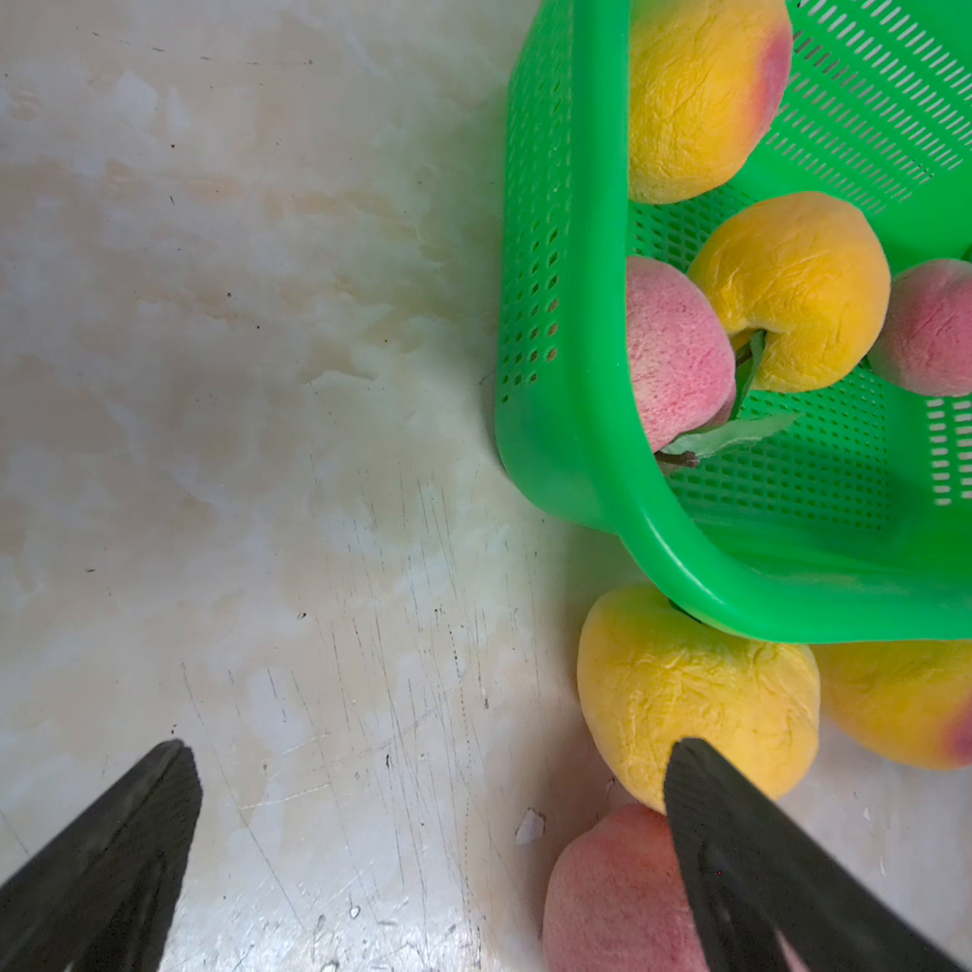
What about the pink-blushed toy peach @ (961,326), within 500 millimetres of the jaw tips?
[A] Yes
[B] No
A
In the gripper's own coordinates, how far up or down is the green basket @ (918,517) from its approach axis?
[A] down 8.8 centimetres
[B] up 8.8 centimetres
A
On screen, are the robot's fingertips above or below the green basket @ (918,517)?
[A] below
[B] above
A
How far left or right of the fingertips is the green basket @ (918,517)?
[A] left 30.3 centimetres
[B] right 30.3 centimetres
B
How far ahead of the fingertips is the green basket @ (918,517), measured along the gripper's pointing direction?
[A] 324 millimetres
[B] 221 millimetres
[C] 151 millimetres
B
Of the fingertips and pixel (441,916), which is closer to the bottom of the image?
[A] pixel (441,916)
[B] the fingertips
A
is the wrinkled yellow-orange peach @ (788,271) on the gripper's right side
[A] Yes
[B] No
A
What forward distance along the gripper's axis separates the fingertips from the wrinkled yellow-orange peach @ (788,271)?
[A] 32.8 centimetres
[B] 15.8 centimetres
B
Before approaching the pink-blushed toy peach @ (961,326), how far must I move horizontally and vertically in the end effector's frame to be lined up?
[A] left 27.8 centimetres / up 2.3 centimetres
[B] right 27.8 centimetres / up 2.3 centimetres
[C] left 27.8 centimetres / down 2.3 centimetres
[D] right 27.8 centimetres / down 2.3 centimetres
B
